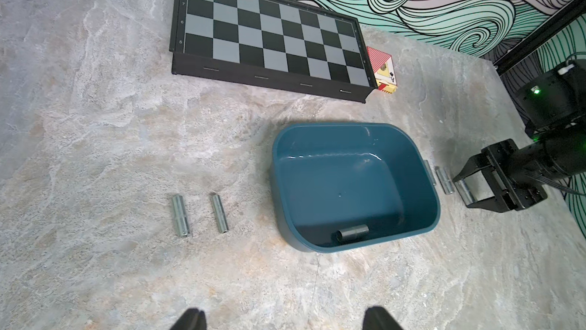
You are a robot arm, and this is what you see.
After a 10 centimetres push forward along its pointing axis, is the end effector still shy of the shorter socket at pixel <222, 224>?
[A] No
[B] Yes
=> B
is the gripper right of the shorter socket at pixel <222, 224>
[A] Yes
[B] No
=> A
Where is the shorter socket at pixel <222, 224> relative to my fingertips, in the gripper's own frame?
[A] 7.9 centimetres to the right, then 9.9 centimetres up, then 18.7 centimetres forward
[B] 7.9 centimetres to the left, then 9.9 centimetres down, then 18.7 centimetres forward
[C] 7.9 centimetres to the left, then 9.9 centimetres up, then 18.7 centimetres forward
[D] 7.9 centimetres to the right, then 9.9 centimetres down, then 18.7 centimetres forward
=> B
